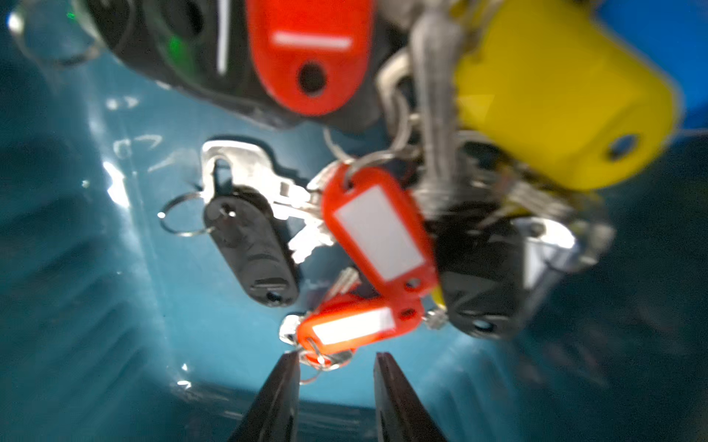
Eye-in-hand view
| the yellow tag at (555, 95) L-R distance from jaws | right 4 cm |
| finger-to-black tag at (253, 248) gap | 5 cm |
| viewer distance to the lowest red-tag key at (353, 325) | 9 cm |
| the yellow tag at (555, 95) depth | 5 cm |
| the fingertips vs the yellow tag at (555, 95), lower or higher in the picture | lower |
